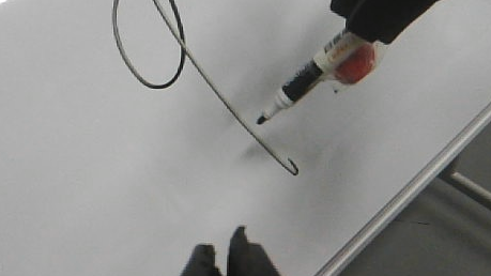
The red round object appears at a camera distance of 31.7 centimetres.
